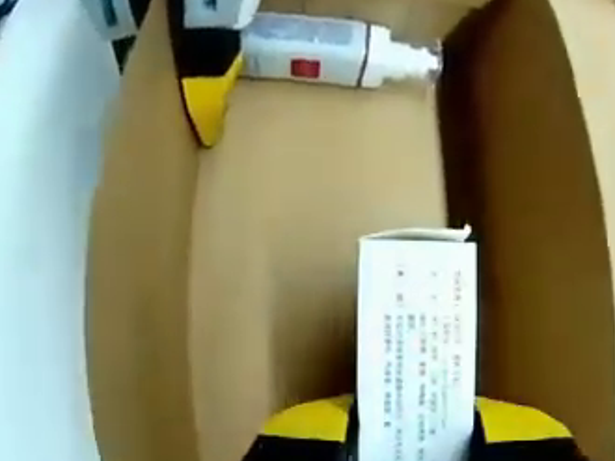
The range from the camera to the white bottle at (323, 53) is 183 millimeters.
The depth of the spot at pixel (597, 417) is 98 millimeters.
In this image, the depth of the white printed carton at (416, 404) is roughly 83 millimeters.
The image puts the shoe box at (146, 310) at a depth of 132 millimeters.
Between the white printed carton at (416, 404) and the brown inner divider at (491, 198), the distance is 126 millimeters.
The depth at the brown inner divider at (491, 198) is 176 millimeters.
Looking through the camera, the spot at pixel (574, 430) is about 107 millimeters away.
